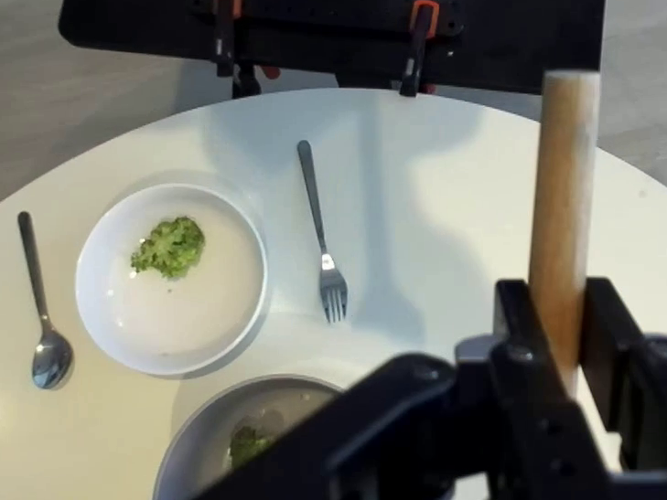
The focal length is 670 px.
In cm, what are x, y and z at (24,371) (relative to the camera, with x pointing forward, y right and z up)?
(71.5, -30.1, -12.1)

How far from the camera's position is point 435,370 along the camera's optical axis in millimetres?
118

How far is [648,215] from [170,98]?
120.4 cm

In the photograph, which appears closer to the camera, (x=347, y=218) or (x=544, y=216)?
(x=544, y=216)

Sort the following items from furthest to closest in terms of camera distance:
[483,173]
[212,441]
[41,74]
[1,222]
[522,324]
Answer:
[41,74]
[1,222]
[483,173]
[212,441]
[522,324]

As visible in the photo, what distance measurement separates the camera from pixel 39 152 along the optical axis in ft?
5.249

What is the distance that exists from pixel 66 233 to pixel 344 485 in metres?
0.699

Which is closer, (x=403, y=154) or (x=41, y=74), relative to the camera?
(x=403, y=154)

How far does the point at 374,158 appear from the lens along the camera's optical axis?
0.701m

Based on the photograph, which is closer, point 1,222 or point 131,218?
point 131,218

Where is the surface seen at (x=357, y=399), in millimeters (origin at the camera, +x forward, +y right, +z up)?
(112, 4, -25)

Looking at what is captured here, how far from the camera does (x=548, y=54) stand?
710 mm

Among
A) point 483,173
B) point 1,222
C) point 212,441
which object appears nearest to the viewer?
point 212,441

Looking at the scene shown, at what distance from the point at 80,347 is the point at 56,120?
1046 mm

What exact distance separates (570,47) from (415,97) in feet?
0.594

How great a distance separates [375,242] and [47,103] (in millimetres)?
1204

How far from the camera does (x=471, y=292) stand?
0.660 meters

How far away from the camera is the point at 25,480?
69.4cm

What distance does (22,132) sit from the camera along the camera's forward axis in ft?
5.306

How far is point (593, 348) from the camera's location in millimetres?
145

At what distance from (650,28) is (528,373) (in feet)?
5.331

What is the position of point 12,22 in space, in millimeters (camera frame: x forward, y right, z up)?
(1684, -735, 530)

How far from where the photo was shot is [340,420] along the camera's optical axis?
107 mm
